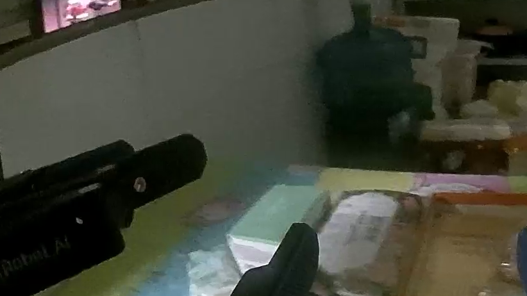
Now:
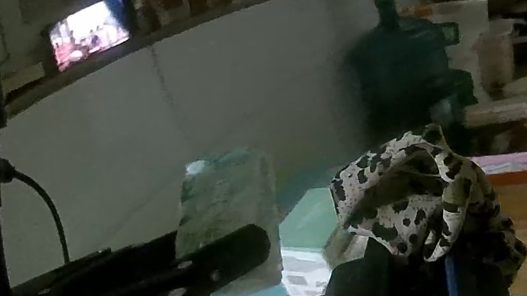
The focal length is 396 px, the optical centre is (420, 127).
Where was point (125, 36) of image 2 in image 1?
[114, 6]
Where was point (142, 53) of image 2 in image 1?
[126, 26]
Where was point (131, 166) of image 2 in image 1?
[101, 137]
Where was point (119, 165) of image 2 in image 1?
[90, 134]
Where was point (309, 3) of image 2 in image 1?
out of view
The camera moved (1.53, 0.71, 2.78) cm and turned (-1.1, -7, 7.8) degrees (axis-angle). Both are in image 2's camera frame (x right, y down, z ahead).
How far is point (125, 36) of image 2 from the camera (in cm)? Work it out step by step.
Same point in image 1: (114, 6)
Lens distortion: too large to triangulate
Depth ≈ 40.9 cm
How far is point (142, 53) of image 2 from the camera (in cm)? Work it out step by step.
Same point in image 1: (126, 26)
Lens distortion: too large to triangulate
Depth ≈ 45.0 cm
